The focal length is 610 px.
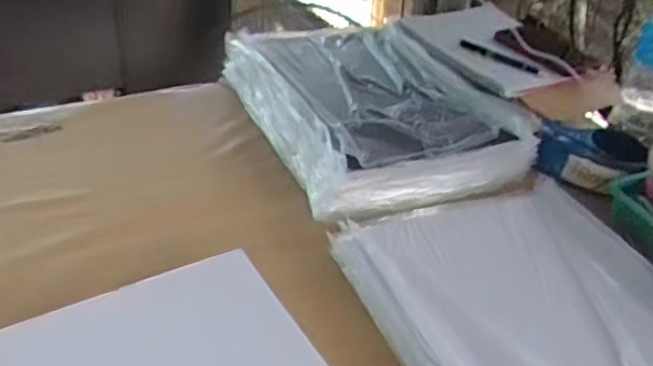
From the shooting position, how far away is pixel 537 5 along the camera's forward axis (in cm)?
114.6

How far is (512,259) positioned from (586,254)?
90 mm

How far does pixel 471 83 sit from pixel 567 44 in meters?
0.273

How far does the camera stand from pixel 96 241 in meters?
0.771

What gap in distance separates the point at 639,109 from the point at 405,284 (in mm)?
559

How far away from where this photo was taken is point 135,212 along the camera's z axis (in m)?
0.811

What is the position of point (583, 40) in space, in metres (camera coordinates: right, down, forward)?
(0.436, -0.242, 1.031)

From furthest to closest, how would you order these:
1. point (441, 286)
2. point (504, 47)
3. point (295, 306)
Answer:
point (504, 47) > point (295, 306) > point (441, 286)

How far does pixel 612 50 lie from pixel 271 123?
22.05 inches

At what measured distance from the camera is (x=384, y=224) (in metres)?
0.709

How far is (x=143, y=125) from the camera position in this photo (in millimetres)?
921

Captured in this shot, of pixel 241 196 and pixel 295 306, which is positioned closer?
pixel 295 306

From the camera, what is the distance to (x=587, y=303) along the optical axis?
65.4cm

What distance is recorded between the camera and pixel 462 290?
63.6cm

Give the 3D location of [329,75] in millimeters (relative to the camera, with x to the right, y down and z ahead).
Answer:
(4, -168, 954)

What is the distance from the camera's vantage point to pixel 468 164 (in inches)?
32.34

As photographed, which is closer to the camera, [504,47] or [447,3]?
[504,47]

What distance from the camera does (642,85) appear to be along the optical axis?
0.946 metres

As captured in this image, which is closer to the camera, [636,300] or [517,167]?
[636,300]

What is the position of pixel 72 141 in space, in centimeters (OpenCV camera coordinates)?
(-37.2, -6.1, 89.3)

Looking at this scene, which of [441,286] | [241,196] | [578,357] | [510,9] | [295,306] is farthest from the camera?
[510,9]

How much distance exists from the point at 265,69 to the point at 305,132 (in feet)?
0.588

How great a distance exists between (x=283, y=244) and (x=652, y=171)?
1.628 ft
